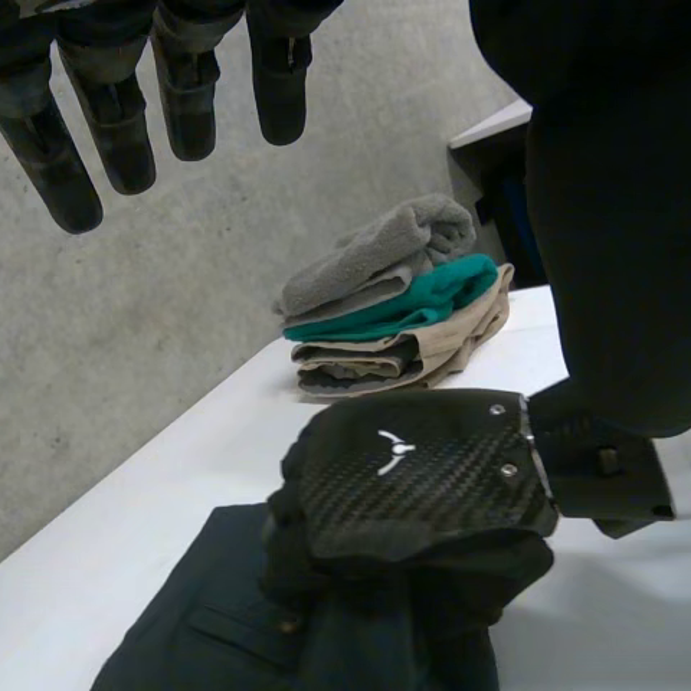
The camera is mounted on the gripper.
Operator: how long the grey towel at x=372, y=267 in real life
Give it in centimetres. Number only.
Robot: 23.6
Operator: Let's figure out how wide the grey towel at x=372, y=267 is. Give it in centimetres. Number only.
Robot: 7.5
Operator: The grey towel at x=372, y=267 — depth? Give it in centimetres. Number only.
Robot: 57.4
